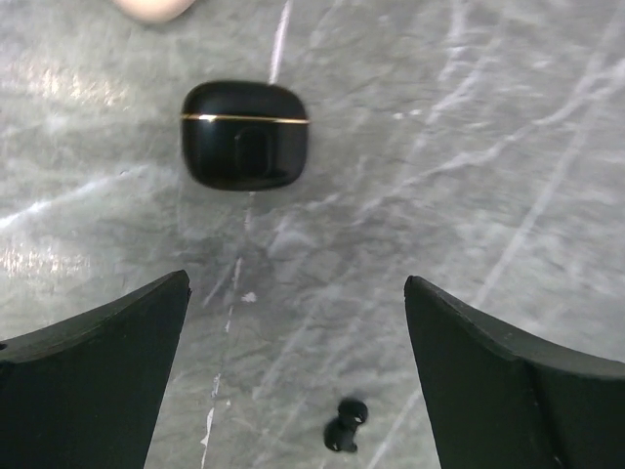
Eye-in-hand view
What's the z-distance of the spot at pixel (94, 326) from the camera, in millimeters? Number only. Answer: 90
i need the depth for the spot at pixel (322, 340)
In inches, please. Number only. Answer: 8.5
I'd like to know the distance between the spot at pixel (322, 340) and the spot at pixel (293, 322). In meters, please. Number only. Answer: 0.023
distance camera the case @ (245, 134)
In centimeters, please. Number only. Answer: 15.0
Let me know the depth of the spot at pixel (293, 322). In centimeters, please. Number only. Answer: 20.7
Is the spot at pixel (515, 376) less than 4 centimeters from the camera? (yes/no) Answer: No.
